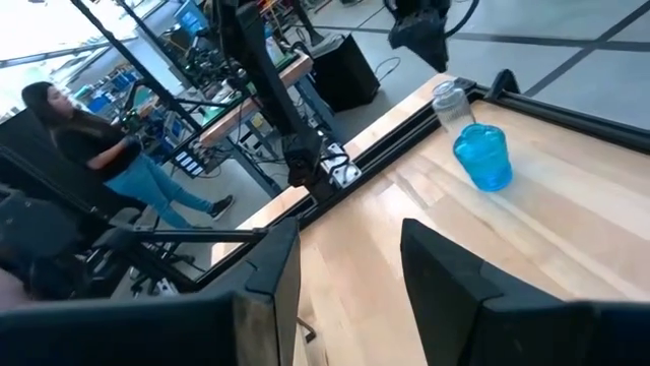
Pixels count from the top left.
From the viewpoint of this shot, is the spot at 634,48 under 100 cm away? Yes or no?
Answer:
No.
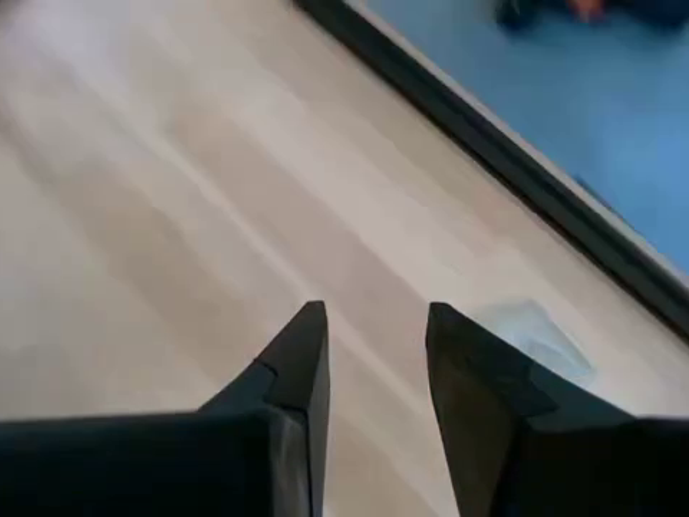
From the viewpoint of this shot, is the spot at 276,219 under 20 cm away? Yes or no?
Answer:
No.
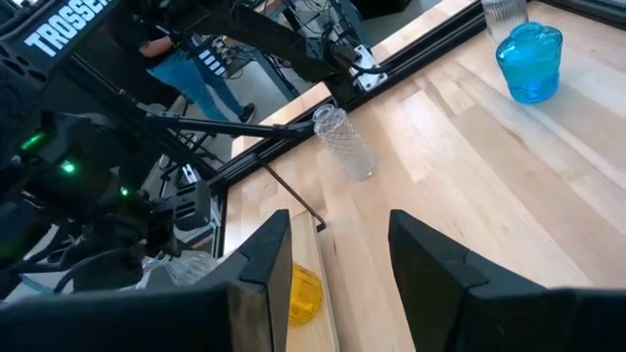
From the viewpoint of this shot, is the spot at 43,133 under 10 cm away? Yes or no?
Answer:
No.
